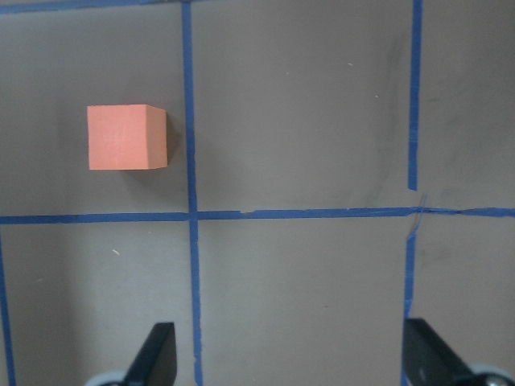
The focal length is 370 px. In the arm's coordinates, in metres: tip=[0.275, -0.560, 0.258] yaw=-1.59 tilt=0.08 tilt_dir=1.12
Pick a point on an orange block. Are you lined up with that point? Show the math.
Orange block: pixel (127, 133)
Spot straight below the gripper: (287, 229)
Gap right in the picture ≈ -0.151 m
Gap up in the picture ≈ 0.107 m
Picture right, in the arm's axes = (cos(yaw), sin(yaw)) = (cos(-1.59), sin(-1.59)) = (-0.019, -1.000)
Picture up, in the arm's axes = (-sin(yaw), cos(yaw)) = (1.000, -0.019)
Move = gap right × picture right + gap up × picture up = -0.151 × (-0.019, -1.000) + 0.107 × (1.000, -0.019) = (0.110, 0.149) m
Target = tip + move = (0.275, -0.560) + (0.110, 0.149) = (0.385, -0.411) m
Length of the move = √(0.110² + 0.149²) = 0.185 m
Lined up (within 0.02 m)? 0.185 ≥ 0.02, so no
